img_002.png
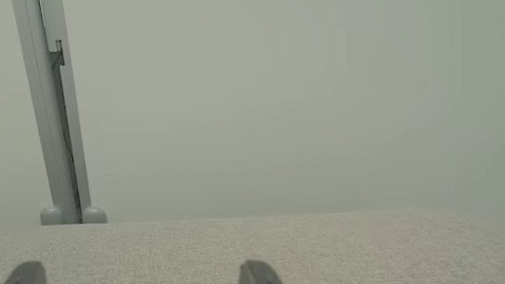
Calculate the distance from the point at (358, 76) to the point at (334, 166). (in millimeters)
About 135mm, straight-line.
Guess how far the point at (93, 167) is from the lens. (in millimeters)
It's roughly 741mm from the lens.
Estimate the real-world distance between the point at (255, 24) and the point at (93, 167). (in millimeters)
roughly 317mm
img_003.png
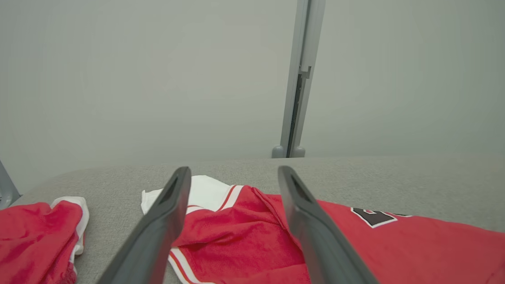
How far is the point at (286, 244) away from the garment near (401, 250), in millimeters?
approx 117mm
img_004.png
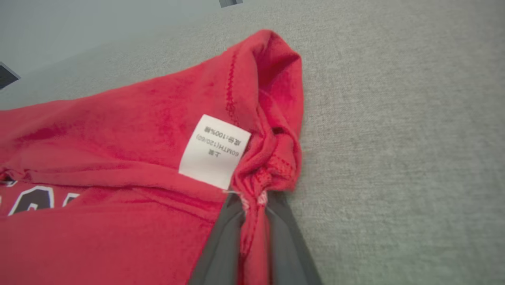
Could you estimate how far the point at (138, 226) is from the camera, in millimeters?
I'd say 91mm.
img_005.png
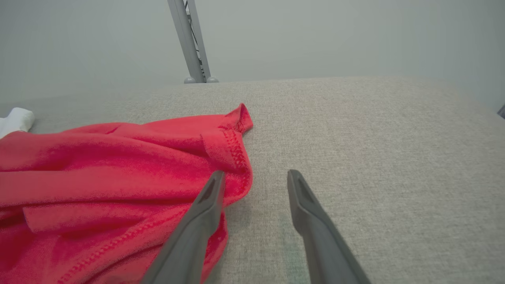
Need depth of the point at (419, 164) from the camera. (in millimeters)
162mm, roughly.
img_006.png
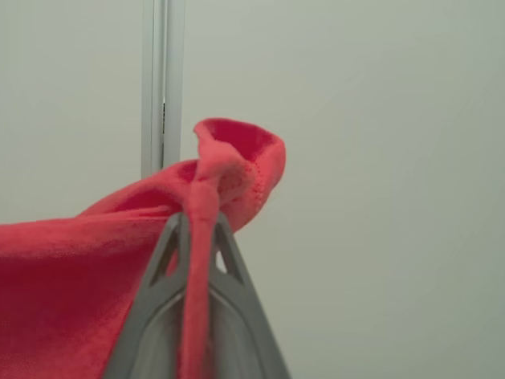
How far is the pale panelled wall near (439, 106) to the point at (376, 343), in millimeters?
Around 392mm, point to point.
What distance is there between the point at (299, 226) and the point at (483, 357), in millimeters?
It's about 349mm.
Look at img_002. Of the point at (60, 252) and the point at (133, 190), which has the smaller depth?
The point at (60, 252) is nearer.
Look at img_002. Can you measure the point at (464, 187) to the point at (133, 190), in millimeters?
Estimated: 511mm.
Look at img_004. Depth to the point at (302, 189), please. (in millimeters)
The camera is 89mm from the point at (302, 189).
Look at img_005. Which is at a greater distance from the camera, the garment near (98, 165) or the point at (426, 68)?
The point at (426, 68) sits farther back.
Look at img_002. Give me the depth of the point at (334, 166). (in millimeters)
About 791mm.
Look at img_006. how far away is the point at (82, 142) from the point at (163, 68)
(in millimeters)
~203mm
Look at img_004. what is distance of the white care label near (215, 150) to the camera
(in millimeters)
Roughly 89mm.
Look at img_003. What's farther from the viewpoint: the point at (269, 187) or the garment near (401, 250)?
That's the point at (269, 187).
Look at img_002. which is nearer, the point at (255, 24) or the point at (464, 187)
That would be the point at (255, 24).
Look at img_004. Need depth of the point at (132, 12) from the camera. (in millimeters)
The point at (132, 12) sits about 587mm away.
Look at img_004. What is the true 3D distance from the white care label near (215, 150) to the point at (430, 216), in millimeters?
Just about 91mm.
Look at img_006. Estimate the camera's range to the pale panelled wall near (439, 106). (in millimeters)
That's 656mm.
